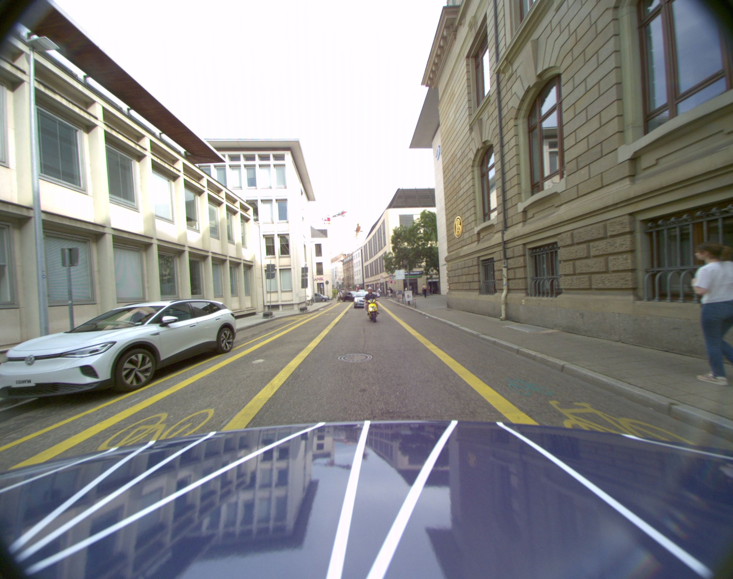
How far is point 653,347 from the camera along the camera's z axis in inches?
191

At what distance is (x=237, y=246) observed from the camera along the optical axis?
1856 cm

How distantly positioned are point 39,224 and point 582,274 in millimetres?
14455

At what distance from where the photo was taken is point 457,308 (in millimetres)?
14945

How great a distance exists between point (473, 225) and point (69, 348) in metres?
13.7

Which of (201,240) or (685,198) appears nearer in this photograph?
(685,198)

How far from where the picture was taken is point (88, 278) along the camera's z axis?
8603mm

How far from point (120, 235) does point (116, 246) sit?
50 cm

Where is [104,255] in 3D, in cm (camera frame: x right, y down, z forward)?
(-911, -125, 891)

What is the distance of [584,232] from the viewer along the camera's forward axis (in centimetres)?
634

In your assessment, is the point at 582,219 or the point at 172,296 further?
the point at 172,296

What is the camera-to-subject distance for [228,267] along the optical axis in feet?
54.9

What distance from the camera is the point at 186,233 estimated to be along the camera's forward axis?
1325 cm

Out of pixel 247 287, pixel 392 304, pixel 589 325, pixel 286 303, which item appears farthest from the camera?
pixel 392 304

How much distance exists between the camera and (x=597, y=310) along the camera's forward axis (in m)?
5.99

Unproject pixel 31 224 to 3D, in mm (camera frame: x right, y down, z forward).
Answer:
(-9071, -1824, 6932)

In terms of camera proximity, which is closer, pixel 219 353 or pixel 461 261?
pixel 219 353

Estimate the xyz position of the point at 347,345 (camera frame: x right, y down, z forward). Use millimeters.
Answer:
(-622, 1623, 7798)

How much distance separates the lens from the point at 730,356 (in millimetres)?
3239

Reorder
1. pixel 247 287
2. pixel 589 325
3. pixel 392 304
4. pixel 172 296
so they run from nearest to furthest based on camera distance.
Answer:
pixel 589 325 → pixel 172 296 → pixel 247 287 → pixel 392 304

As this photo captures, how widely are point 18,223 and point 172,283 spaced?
19.4 feet

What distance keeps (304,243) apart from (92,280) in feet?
69.4

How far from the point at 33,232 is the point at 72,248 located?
170 cm
